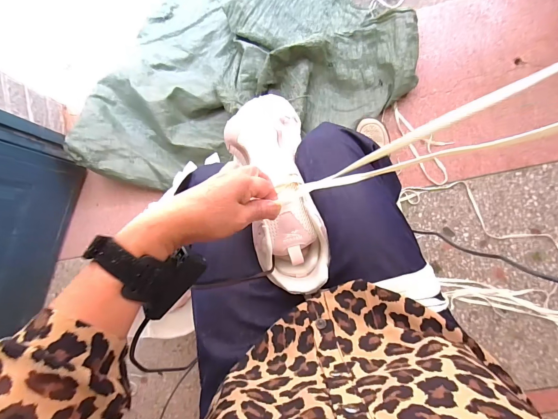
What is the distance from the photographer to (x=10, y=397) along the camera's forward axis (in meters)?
0.20

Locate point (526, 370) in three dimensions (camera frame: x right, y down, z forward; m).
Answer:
(0.621, 0.404, 0.787)

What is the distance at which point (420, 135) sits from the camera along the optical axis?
225 millimetres

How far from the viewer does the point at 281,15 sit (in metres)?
0.91

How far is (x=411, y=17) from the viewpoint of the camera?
0.82 meters

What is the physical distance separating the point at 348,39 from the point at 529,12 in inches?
19.88

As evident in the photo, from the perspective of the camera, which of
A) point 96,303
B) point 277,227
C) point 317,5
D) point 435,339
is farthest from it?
point 317,5

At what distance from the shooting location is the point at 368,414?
21.0 cm

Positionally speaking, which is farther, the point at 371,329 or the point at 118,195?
the point at 118,195

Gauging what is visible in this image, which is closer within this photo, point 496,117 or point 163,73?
point 496,117

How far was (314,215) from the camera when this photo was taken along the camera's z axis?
396mm

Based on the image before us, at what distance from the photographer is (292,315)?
0.37 m

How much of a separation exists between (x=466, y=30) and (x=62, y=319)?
110.9 centimetres

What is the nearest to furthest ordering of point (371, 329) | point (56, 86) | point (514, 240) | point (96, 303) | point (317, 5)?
1. point (96, 303)
2. point (371, 329)
3. point (514, 240)
4. point (317, 5)
5. point (56, 86)

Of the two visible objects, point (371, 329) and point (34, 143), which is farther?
point (34, 143)

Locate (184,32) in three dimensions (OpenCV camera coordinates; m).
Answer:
(-0.289, -0.543, 0.989)

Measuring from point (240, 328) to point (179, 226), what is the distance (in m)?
0.20

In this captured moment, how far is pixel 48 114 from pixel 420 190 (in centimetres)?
111.4

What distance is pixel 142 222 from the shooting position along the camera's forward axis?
0.25 m

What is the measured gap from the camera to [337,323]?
1.175ft

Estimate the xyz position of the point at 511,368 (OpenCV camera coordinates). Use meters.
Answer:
(0.588, 0.400, 0.792)

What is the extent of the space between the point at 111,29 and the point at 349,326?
6.413ft

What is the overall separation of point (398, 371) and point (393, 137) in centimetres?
74.1
